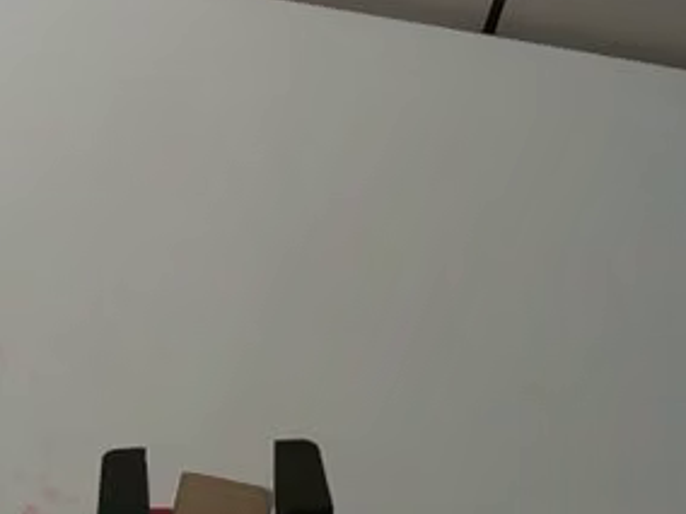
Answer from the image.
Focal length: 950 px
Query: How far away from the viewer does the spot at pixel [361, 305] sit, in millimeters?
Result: Estimated at 273 millimeters.
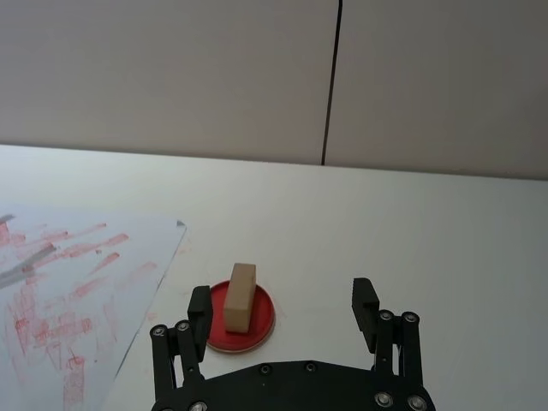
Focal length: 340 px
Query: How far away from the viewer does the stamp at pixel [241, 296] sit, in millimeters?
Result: Estimated at 256 millimeters.
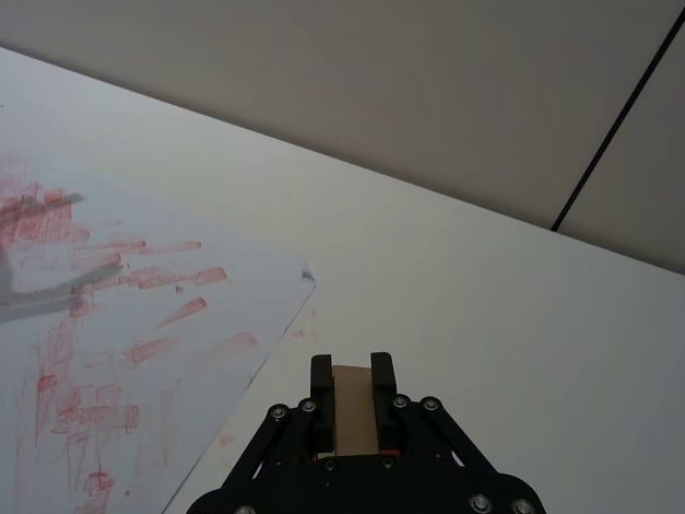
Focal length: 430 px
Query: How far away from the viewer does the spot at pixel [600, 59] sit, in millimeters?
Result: Estimated at 267 millimeters.
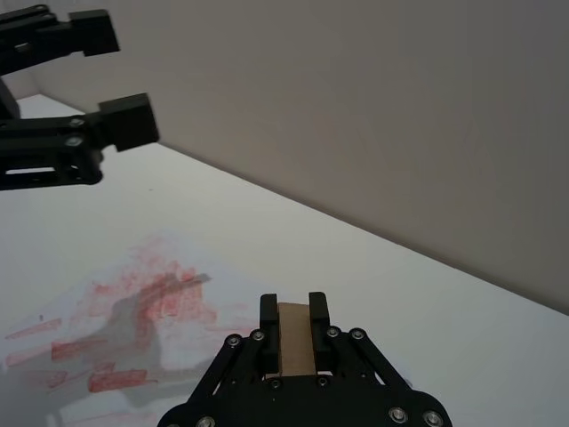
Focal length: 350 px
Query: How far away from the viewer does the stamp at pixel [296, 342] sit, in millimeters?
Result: Estimated at 150 millimeters.
